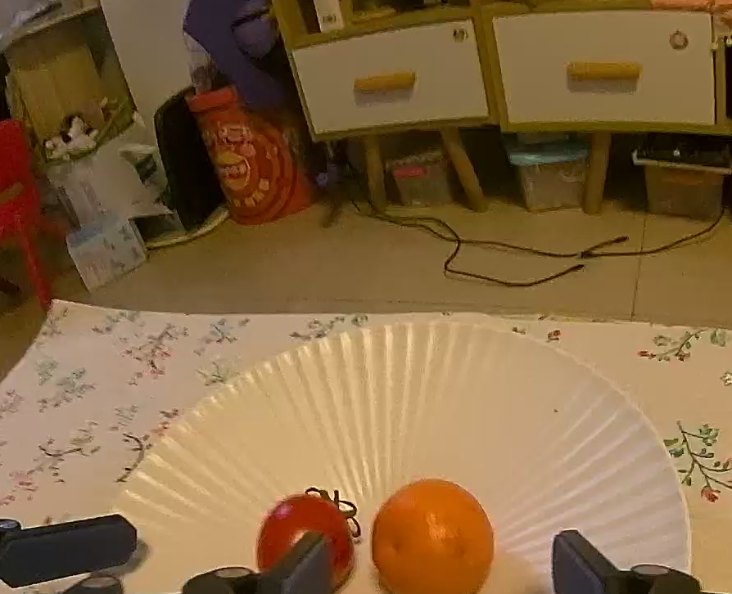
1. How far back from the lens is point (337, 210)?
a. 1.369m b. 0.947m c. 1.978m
a
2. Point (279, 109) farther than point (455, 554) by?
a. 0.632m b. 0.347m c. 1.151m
c
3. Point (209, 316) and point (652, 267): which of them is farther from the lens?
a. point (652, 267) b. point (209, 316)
a
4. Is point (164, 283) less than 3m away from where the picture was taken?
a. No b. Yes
b
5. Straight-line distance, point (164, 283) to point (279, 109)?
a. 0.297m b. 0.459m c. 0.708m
b
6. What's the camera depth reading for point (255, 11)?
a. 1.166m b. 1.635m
a
